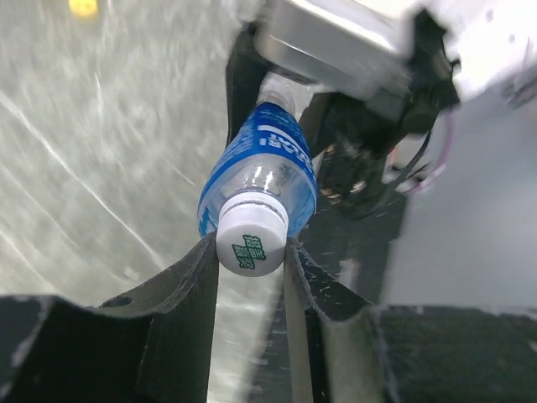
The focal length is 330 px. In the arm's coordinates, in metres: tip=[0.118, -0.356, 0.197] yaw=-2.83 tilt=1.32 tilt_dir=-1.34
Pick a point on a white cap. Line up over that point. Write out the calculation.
White cap: at (254, 220)
Going straight down, the gripper lands at: (254, 242)
Offset right in the image ≈ -0.007 m
Offset up in the image ≈ 0.002 m
Image right, in the arm's axes = (cos(yaw), sin(yaw)) = (cos(-2.83), sin(-2.83)) = (-0.952, -0.307)
Image up, in the arm's axes = (-sin(yaw), cos(yaw)) = (0.307, -0.952)
Move = offset right × image right + offset up × image up = -0.007 × (-0.952, -0.307) + 0.002 × (0.307, -0.952) = (0.007, 0.000) m
Goal = tip + move = (0.118, -0.356) + (0.007, 0.000) = (0.125, -0.356) m
Distance to move = √(0.007² + 0.000²) = 0.007 m
Lined up before moving (within 0.02 m)? 0.007 < 0.02, so yes
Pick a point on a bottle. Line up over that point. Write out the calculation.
Bottle: at (258, 199)
Going straight down, the gripper lands at: (254, 242)
Offset right in the image ≈ -0.004 m
Offset up in the image ≈ 0.014 m
Image right, in the arm's axes = (cos(yaw), sin(yaw)) = (cos(-2.83), sin(-2.83)) = (-0.952, -0.307)
Image up, in the arm's axes = (-sin(yaw), cos(yaw)) = (0.307, -0.952)
Move = offset right × image right + offset up × image up = -0.004 × (-0.952, -0.307) + 0.014 × (0.307, -0.952) = (0.008, -0.012) m
Goal = tip + move = (0.118, -0.356) + (0.008, -0.012) = (0.126, -0.368) m
Distance to move = √(0.008² + (-0.012)²) = 0.014 m
Lined up before moving (within 0.02 m)? 0.014 < 0.02, so yes
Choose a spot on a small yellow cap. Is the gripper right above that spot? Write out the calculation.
Small yellow cap: at (86, 12)
Going straight down, the gripper lands at: (254, 242)
Offset right in the image ≈ -0.165 m
Offset up in the image ≈ 0.303 m
Image right, in the arm's axes = (cos(yaw), sin(yaw)) = (cos(-2.83), sin(-2.83)) = (-0.952, -0.307)
Image up, in the arm's axes = (-sin(yaw), cos(yaw)) = (0.307, -0.952)
Move = offset right × image right + offset up × image up = -0.165 × (-0.952, -0.307) + 0.303 × (0.307, -0.952) = (0.250, -0.238) m
Goal = tip + move = (0.118, -0.356) + (0.250, -0.238) = (0.368, -0.594) m
Distance to move = √(0.250² + (-0.238)²) = 0.345 m
Lined up (within 0.02 m)? 0.345 ≥ 0.02, so no
